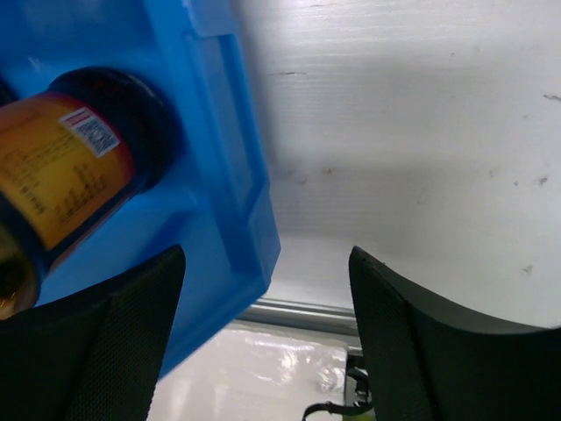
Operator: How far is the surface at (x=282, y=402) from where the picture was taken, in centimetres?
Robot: 32.0 centimetres
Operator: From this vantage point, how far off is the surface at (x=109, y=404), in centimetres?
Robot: 8.6 centimetres
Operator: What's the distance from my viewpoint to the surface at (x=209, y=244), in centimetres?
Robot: 18.1 centimetres
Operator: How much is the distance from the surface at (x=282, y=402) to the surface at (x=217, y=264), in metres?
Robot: 0.217 metres
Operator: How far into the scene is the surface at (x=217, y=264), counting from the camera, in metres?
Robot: 0.168 metres
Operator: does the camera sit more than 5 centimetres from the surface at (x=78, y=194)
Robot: yes
